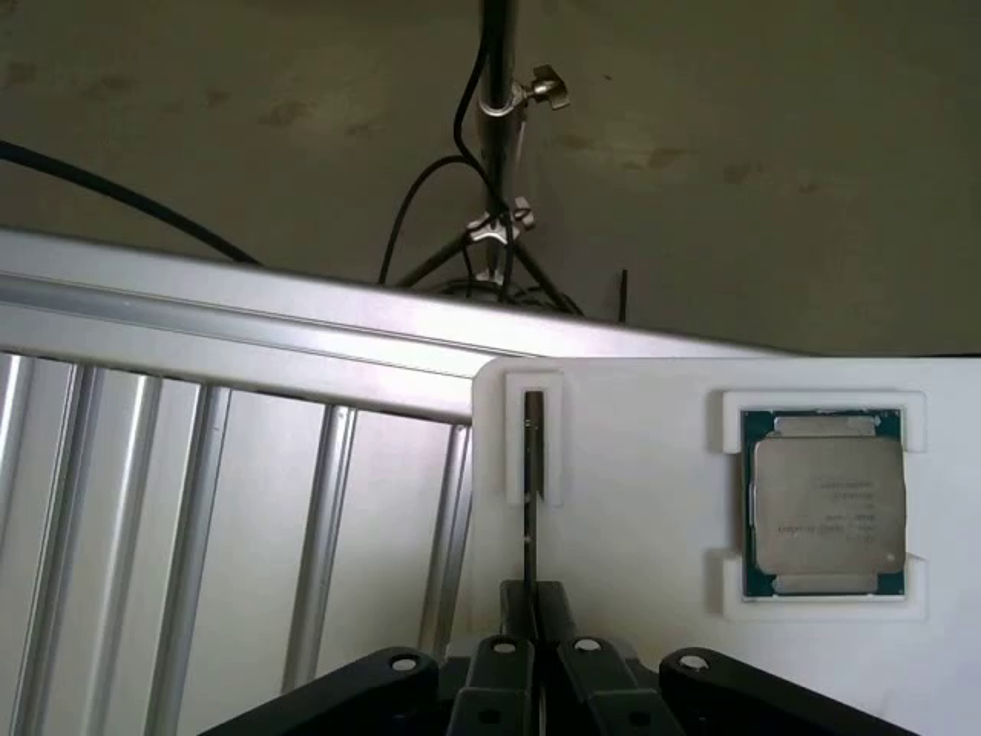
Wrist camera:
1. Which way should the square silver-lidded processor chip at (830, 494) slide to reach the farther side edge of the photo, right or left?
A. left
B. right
A
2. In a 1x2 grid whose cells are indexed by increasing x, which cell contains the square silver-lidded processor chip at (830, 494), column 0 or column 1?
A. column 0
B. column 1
B
